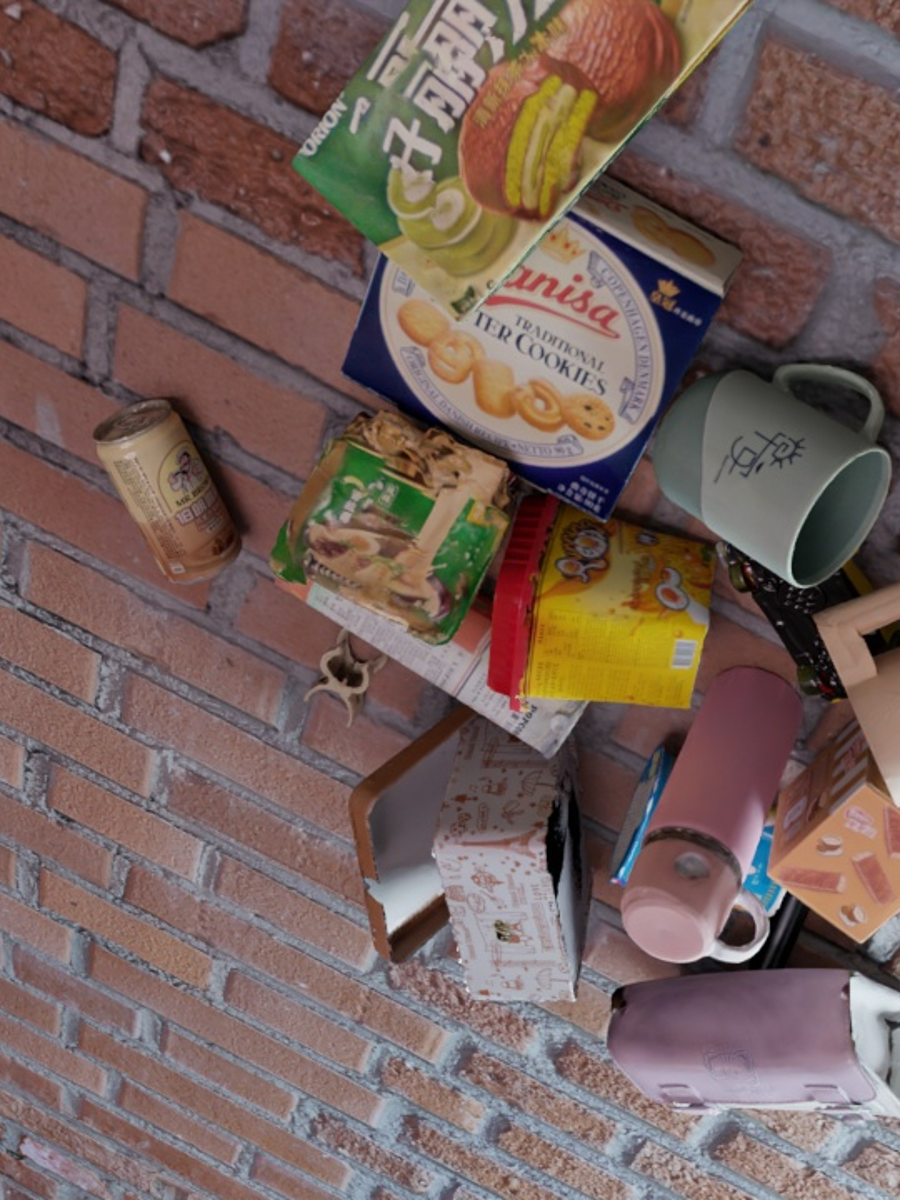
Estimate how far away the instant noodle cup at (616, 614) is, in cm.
92.5
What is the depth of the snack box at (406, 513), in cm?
91.5
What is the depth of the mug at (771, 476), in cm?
81.6
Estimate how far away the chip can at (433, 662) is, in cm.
100.5
